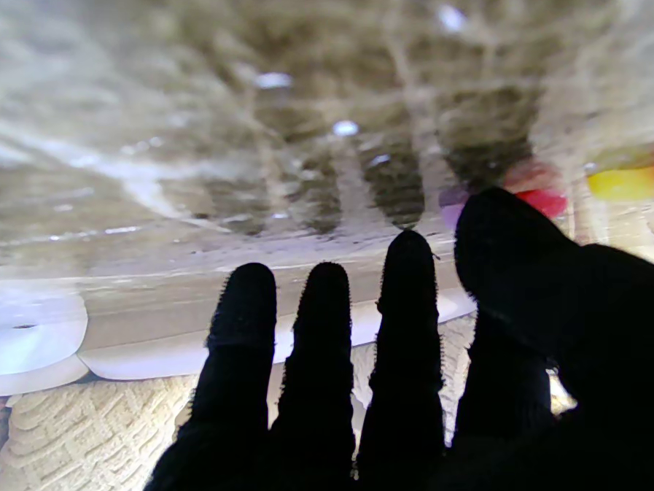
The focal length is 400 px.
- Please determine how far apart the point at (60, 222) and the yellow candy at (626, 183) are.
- 0.124 m.
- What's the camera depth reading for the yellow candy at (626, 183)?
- 0.085 m.
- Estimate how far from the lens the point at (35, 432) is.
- 0.490 m.
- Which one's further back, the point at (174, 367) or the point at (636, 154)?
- The point at (174, 367).
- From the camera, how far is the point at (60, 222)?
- 0.088 m.
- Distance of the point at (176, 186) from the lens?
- 0.073 m.
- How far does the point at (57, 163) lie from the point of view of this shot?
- 0.059 m.
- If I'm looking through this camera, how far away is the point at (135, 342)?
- 0.516 m.
